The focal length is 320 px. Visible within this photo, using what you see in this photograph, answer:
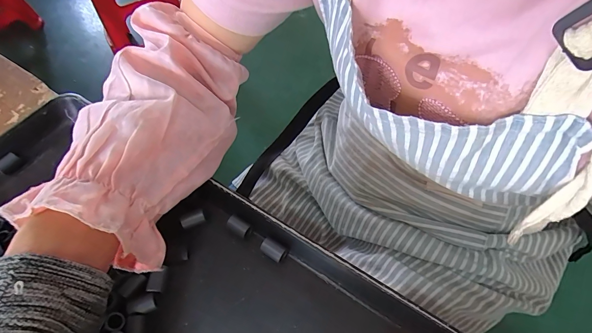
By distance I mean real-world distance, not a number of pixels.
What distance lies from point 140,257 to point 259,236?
0.093 m

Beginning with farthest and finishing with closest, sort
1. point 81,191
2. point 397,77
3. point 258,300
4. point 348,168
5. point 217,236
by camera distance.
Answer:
point 348,168 → point 217,236 → point 258,300 → point 397,77 → point 81,191

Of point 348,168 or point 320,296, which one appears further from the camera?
point 348,168

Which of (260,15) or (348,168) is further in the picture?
(348,168)

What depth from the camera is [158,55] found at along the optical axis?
0.829 feet

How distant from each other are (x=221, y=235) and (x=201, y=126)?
9.3 centimetres

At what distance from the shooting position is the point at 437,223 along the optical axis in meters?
0.357

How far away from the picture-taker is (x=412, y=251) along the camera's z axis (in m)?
0.347

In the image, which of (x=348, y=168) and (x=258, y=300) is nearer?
(x=258, y=300)

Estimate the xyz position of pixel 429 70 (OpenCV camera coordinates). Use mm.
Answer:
(81, -58, 192)

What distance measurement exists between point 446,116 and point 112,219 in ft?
0.694

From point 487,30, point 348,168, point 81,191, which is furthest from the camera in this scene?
point 348,168

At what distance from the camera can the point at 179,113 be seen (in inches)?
9.31

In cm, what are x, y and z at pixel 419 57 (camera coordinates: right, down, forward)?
(7.7, -6.8, 19.7)

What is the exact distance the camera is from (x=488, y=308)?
0.331m

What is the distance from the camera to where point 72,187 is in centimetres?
18.8

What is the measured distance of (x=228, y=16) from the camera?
26.1cm

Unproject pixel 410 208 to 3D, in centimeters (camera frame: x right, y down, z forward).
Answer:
(13.2, 4.8, 36.4)

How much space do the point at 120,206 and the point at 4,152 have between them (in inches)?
8.15

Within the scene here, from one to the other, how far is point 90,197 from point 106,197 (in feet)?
0.036

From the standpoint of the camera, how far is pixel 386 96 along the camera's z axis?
23.3 centimetres

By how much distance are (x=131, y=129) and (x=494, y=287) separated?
14.91 inches

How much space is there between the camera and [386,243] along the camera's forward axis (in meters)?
0.362
